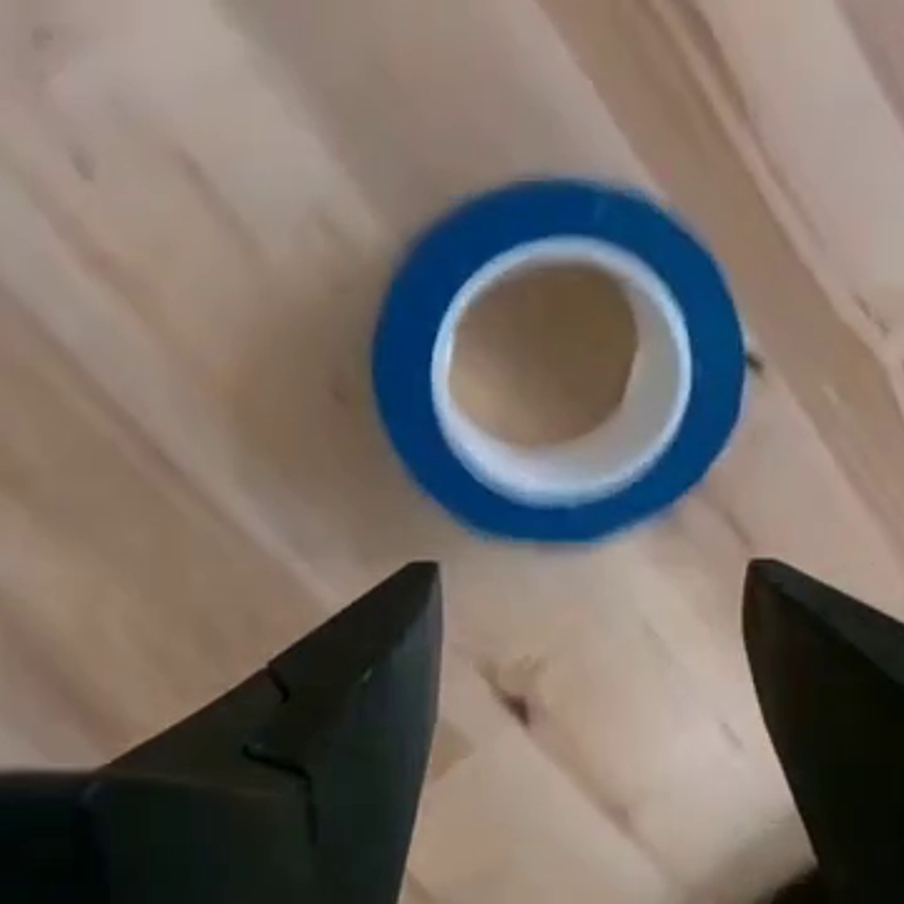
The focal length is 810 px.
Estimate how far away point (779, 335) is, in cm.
16.4
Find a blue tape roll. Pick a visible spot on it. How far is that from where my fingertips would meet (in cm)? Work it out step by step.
Where the fingertips would meet: at (605, 591), depth ≈ 10.9 cm
Blue tape roll: at (558, 214), depth ≈ 12.3 cm
Forward = object depth - fingertip depth = 12.3 - 10.9 = 1.4 cm
Right of the fingertips ≈ -0.6 cm
Down from the fingertips ≈ -5.5 cm
Total distance = √(forward² + right² + down²) = √(1.4² + (-0.6)² + (-5.5)²) = 5.7 cm
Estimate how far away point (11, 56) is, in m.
0.13
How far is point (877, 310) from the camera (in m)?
0.17
